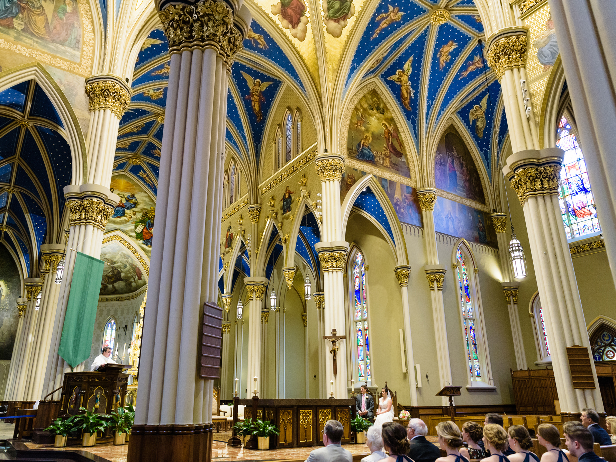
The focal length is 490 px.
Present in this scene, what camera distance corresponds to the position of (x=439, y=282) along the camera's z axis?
1687 cm

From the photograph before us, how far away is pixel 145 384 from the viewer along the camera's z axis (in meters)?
4.93

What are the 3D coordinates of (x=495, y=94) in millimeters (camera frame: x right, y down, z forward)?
(7127, -5191, 18841)

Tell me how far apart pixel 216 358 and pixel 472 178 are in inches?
677

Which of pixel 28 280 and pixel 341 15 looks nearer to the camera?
pixel 341 15

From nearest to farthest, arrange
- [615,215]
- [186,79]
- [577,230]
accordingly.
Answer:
1. [615,215]
2. [186,79]
3. [577,230]

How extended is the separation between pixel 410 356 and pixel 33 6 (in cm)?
1391

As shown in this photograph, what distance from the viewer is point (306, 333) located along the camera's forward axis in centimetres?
2149

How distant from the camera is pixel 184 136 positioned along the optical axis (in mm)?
5923

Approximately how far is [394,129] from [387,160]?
1412 mm

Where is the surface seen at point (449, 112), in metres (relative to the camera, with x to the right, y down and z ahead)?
(5.28, -4.41, 18.46)

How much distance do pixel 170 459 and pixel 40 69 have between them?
30.6 feet

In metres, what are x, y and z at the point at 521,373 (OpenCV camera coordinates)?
(7.64, 5.09, 17.75)

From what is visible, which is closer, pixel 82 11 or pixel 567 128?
pixel 82 11

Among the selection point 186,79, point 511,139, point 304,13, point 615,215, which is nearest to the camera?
point 615,215

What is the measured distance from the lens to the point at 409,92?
17.6 meters

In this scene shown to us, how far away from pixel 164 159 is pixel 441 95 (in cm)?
1419

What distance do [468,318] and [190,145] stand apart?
14.7 m

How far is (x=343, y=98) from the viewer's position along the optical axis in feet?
51.9

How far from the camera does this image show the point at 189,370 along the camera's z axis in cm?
494

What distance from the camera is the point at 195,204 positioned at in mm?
5586

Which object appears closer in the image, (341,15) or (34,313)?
(341,15)

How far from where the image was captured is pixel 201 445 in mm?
4854
